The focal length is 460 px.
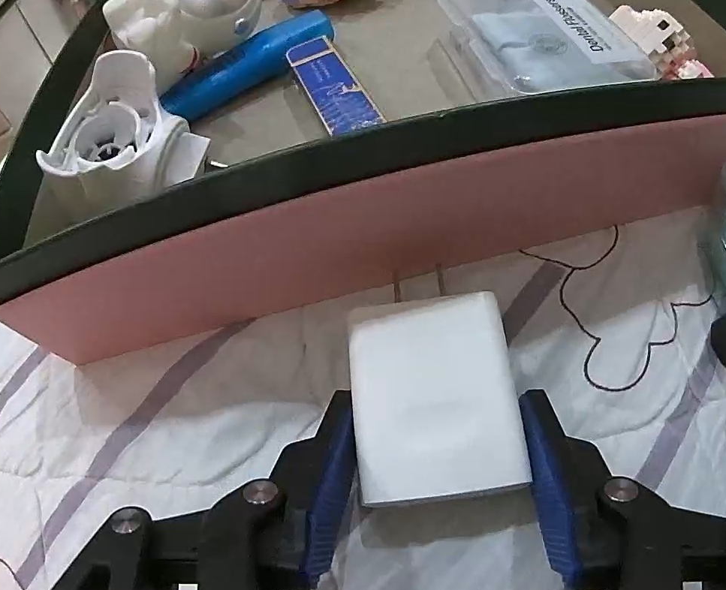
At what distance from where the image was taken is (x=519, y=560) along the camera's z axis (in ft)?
0.32

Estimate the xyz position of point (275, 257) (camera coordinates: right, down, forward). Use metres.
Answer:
(-0.023, -0.009, 0.117)

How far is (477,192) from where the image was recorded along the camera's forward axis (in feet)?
0.35

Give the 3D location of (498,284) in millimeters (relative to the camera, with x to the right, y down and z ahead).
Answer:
(40, -3, 133)

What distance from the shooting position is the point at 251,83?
0.607 ft

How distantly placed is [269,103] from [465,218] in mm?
113

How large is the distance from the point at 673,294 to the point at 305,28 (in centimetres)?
18.1

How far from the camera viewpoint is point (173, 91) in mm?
176

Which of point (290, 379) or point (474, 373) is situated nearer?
point (474, 373)

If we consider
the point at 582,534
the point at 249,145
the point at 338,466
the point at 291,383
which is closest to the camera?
the point at 582,534

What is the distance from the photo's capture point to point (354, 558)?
106mm

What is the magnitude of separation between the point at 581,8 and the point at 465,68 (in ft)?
0.18

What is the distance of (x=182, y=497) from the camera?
0.392 ft

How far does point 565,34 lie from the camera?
0.430 feet

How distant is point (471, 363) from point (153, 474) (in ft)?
0.33

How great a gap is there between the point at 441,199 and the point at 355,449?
0.06 meters

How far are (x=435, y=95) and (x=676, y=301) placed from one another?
0.12m

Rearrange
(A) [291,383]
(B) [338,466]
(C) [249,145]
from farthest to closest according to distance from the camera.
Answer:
(C) [249,145], (A) [291,383], (B) [338,466]

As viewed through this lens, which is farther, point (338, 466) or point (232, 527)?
point (338, 466)

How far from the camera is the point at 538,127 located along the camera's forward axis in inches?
3.70

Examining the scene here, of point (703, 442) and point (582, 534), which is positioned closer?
point (582, 534)

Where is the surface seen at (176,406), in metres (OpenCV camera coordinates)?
(-0.058, 0.034, 0.133)

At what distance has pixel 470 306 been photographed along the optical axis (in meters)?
0.12
